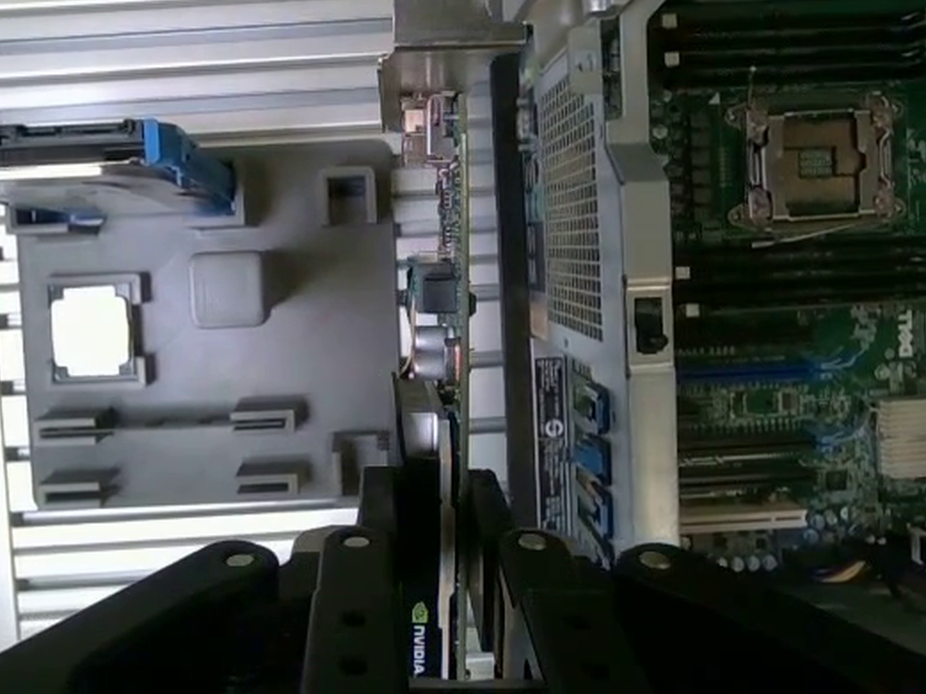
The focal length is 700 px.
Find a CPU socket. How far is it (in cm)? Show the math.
Pixel: (818, 159)
Opposite edges: (746, 168), (890, 161)
Size in the image = √((890 − 746)² + (168 − 161)²) = 144 px
Physical size ≈ 8.3 cm
Distance = focal length × physical size ÷ size in the image = 700 × 8.3 ÷ 144 = 40.3 cm
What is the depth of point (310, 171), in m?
0.404
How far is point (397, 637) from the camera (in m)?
0.085
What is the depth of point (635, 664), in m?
0.078
